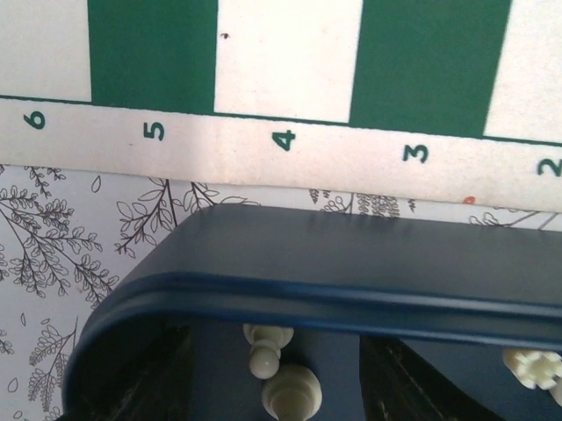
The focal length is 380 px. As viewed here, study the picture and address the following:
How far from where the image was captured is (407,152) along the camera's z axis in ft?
0.353

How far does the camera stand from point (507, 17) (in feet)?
0.321

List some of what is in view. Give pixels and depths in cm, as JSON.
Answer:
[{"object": "cream pawn", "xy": [267, 346], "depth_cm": 10.4}]

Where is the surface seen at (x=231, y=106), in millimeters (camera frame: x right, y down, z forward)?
(-14, -29, 106)

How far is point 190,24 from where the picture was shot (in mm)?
101

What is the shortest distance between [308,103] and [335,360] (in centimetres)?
8.2

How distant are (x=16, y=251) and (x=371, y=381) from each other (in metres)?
0.117

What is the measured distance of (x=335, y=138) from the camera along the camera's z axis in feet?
0.353

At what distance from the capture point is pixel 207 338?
0.405 feet

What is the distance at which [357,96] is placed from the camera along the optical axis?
0.342 feet

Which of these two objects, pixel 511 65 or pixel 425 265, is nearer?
pixel 425 265

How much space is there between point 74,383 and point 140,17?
0.296ft

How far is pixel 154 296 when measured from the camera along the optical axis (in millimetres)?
61

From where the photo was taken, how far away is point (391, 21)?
0.099 m

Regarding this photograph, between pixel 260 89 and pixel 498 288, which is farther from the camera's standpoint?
pixel 260 89

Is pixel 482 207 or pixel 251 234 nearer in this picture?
pixel 251 234

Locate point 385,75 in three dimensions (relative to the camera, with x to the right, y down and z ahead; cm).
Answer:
(2.8, -3.6, 10.3)

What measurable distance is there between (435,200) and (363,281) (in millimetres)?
57
